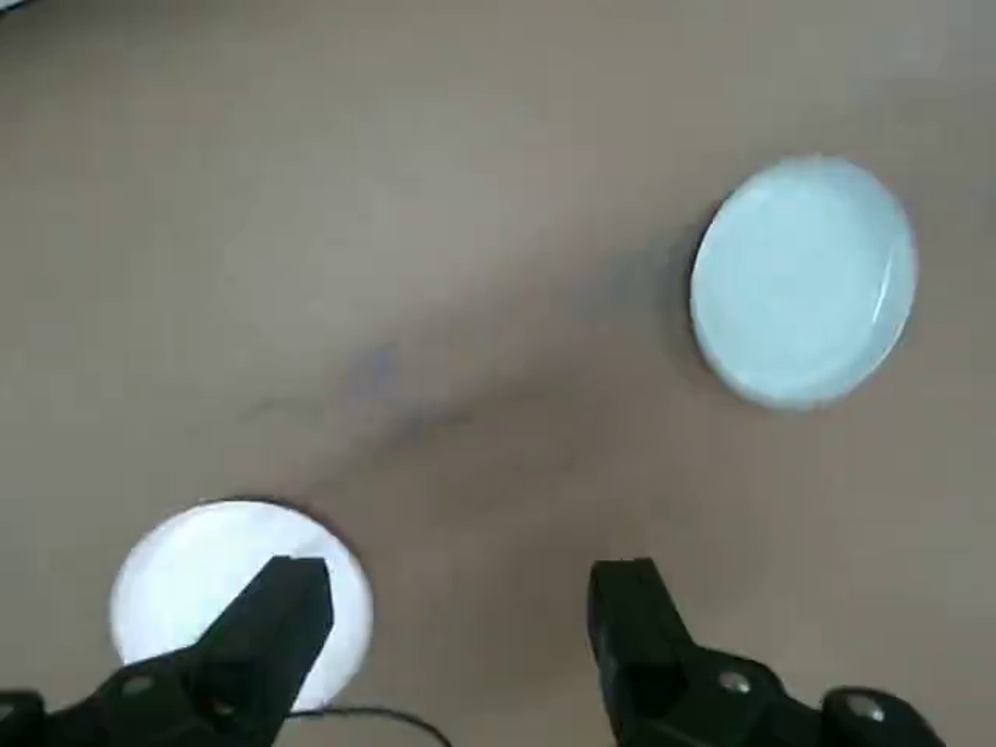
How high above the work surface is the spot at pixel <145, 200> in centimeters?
~0.0 centimeters

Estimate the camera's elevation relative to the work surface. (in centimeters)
~45.5 centimeters

